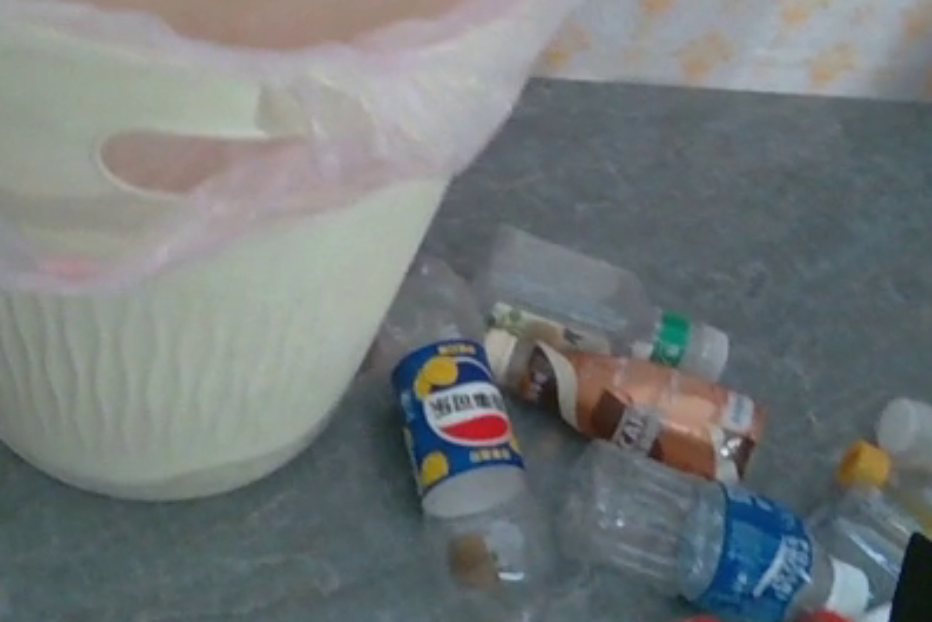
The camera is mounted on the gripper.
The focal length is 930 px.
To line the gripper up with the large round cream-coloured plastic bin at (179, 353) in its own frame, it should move 10 cm left and 12 cm down.
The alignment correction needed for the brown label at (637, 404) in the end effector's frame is 11 cm right and 24 cm down.
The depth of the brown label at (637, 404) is 52 cm.
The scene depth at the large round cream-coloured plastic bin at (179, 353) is 35 cm.
